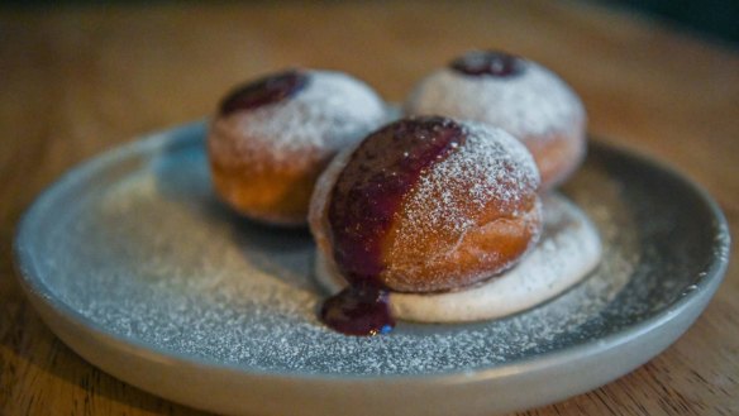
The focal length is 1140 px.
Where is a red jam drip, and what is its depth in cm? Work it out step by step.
Pixel: (377, 205)
Edge pixels: (332, 326), (413, 119)
Span in the image = √((413 − 332)² + (326 − 119)²) = 222 px
Physical span ≈ 7.0 cm
Distance from the camera = focal length × physical span / span in the image = 1140 × 7.0 / 222 = 35.9 cm
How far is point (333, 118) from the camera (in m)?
0.418
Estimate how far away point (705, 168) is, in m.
0.469
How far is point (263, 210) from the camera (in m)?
0.422
